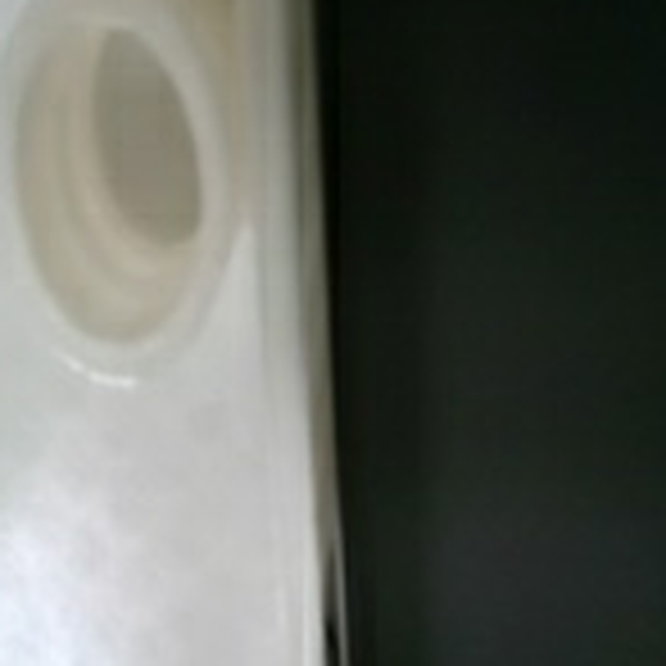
Q: distance from the spot at pixel [251, 419] to the spot at pixel [360, 147] in centimetres? A rough figure will do.
A: 4
Q: The spot at pixel [314, 613] or the spot at pixel [20, 43]: which one is farther away from the camera?
A: spot at pixel [314, 613]
Q: Report the depth value at the spot at pixel [251, 419]. Measure in centimetres. A rough figure will do.
A: 14
Q: Tell me if the spot at pixel [428, 405] is beyond 10 cm from the camera. Answer yes or no.
A: yes
Q: What's the camera depth reading for the spot at pixel [360, 147] in centimetres? A rough figure will do.
A: 13
Q: Taking 30 cm as the threshold, is the spot at pixel [274, 541] beyond it from the camera? Answer yes or no.
A: no
